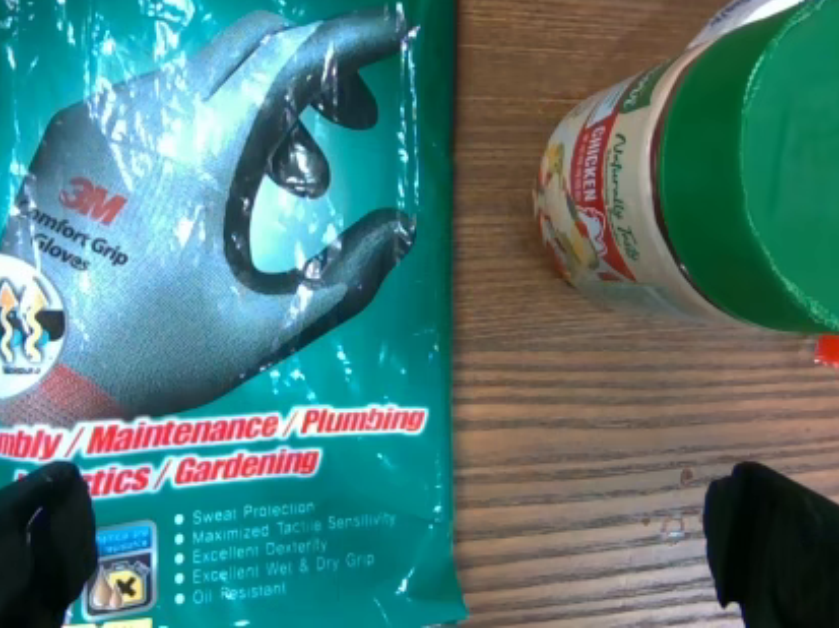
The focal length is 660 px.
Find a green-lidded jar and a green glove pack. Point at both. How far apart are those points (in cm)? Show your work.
Green-lidded jar: pixel (777, 192), depth ≈ 11.7 cm
Green glove pack: pixel (171, 55), depth ≈ 15.5 cm
Gap across the image ≈ 12.7 cm
Depth gap = 15.5 − 11.7 = 3.8 cm
Straight-line distance = √(gap across the image² + depth gap²) = √(12.7² + 3.8²) = 13.3 cm
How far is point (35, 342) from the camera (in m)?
0.147
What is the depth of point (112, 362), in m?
0.151
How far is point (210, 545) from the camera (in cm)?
15.6
